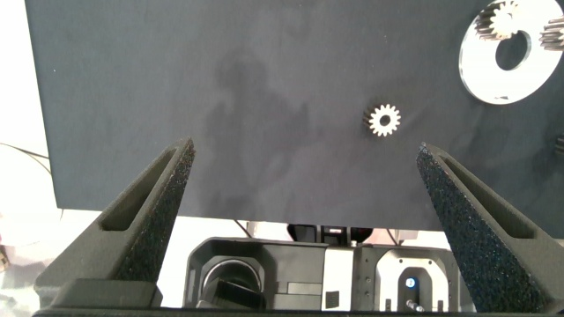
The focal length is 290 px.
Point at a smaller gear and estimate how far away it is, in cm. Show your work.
Position in the image: (381, 119)
Edges: (364, 123), (400, 117)
Size in pixels = √((400 - 364)² + (123 - 117)²) = 36 px
Physical size ≈ 4.6 cm
Depth = focal length · physical size / size in pixels = 290 · 4.6 / 36 = 37.1 cm
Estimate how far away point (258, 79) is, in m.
0.361
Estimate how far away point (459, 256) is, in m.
0.095
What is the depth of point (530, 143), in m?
0.426
